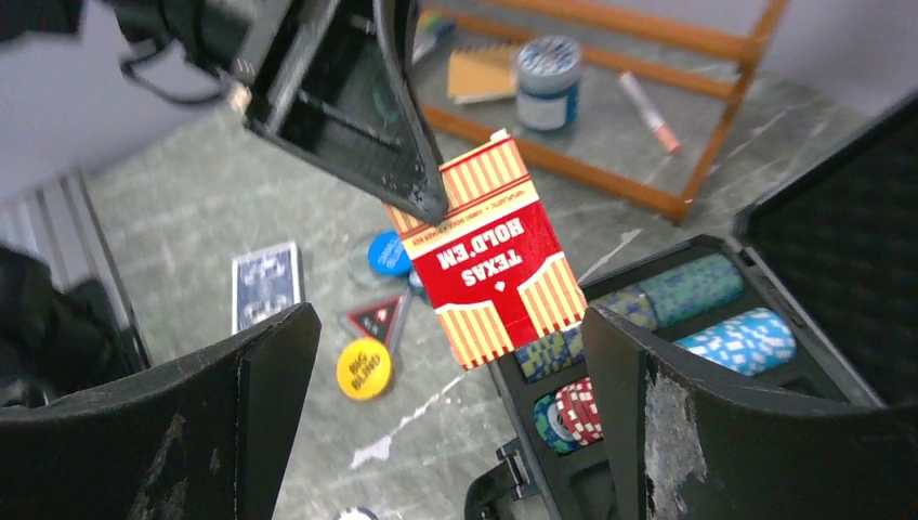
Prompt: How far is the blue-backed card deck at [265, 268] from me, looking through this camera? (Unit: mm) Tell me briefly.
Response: Around 461 millimetres.

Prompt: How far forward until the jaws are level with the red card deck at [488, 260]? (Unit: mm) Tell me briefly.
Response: Estimated 55 millimetres.

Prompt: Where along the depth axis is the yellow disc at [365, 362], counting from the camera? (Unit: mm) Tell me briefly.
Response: Maybe 396 millimetres.

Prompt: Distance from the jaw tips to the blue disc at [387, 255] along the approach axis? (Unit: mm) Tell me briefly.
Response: Something like 208 millimetres.

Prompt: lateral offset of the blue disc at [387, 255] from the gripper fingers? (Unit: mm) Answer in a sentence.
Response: I'd say 72 millimetres to the left.

